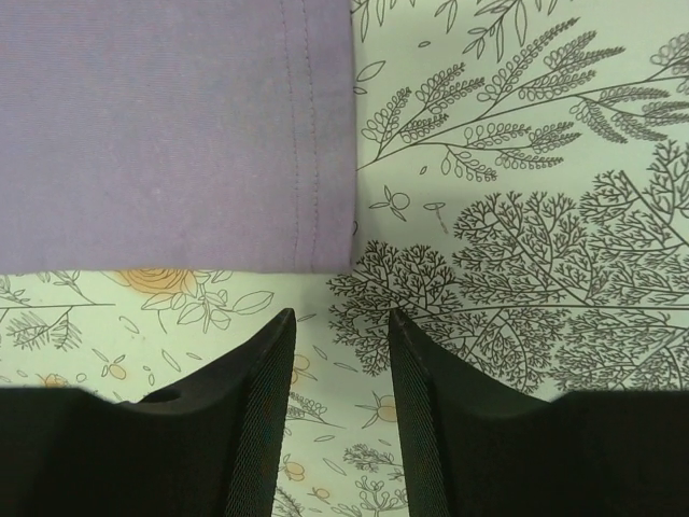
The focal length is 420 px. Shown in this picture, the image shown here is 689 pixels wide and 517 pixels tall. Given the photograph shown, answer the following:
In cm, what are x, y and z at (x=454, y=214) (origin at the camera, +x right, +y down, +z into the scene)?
(3.5, -1.5, 13.4)

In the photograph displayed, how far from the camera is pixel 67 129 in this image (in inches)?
5.98

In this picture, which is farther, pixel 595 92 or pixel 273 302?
pixel 273 302

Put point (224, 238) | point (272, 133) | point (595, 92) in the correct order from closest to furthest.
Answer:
point (595, 92)
point (272, 133)
point (224, 238)

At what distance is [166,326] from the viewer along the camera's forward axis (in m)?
0.185

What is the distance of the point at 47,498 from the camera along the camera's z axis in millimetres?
32

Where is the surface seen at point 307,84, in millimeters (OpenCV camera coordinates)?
(-11, -54, 127)

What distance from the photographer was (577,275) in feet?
0.438

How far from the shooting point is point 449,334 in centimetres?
15.4

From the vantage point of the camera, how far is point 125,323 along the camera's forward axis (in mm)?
190

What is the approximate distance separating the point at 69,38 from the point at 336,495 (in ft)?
0.727

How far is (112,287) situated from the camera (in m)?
0.182

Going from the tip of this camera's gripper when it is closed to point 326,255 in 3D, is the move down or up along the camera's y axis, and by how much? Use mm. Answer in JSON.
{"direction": "up", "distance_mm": 22}

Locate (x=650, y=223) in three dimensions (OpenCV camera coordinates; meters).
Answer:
(0.089, -0.012, 0.122)

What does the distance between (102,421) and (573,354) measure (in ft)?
0.491

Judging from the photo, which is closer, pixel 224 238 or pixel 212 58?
pixel 212 58

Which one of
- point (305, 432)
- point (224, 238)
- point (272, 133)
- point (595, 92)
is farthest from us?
point (305, 432)

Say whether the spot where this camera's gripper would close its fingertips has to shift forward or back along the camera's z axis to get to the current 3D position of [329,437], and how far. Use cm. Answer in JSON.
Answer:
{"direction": "forward", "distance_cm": 4.4}

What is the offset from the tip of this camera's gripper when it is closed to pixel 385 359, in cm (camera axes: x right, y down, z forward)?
(1.7, 1.8, 1.7)

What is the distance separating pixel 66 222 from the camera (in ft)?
0.562

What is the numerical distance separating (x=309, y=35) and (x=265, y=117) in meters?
0.028

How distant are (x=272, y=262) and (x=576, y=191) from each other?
4.04 inches

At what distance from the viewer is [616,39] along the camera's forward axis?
0.105 meters

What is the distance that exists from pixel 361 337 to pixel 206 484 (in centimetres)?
10.6

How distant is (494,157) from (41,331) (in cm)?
22.0

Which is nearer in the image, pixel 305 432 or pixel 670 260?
pixel 670 260

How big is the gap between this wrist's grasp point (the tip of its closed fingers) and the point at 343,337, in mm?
19
